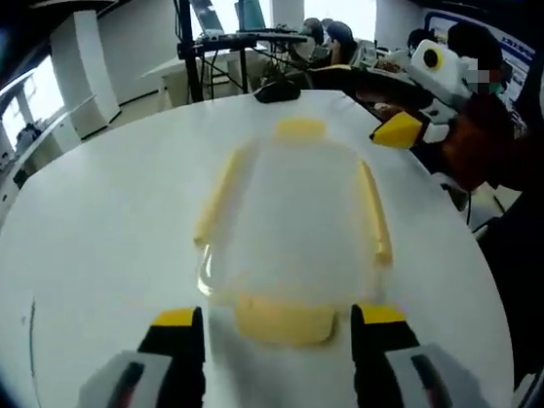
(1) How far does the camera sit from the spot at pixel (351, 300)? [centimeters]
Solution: The depth is 12.9 centimetres.
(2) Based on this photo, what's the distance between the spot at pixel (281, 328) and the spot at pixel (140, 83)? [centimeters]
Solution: Straight line: 496.7 centimetres.
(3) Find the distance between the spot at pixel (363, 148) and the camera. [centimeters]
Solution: I'd say 25.7 centimetres.
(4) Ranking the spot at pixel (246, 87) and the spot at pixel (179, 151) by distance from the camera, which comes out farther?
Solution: That's the spot at pixel (246, 87).
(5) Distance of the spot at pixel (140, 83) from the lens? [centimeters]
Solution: Close to 317.6 centimetres.
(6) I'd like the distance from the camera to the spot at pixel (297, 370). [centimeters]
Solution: It's about 9.9 centimetres away.
